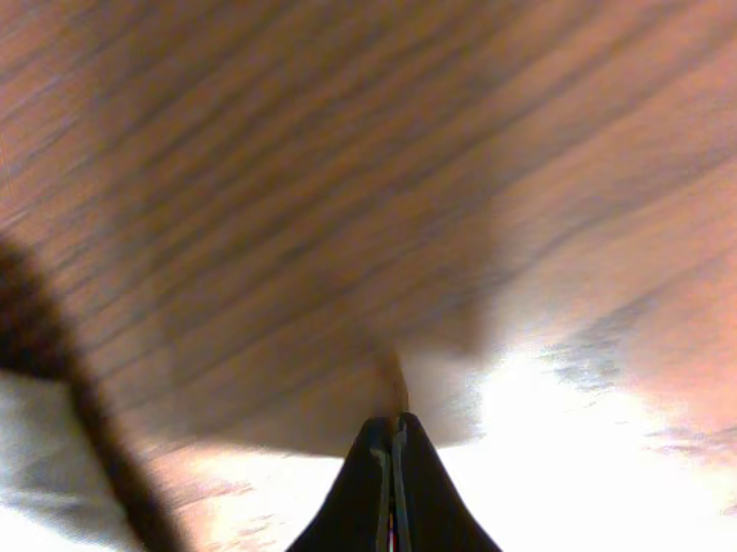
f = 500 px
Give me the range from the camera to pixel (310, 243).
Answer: It's roughly 3.4 in from the lens.
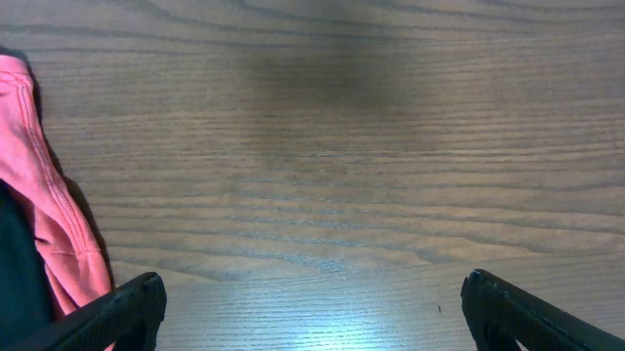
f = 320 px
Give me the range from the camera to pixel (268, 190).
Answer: It's roughly 10.3 in from the lens.
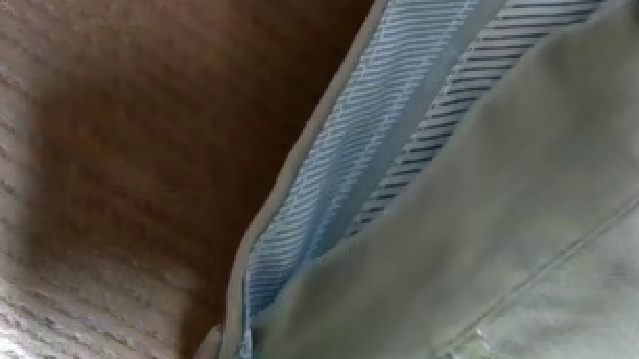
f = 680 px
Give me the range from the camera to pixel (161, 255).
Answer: It's roughly 4.4 in from the lens.
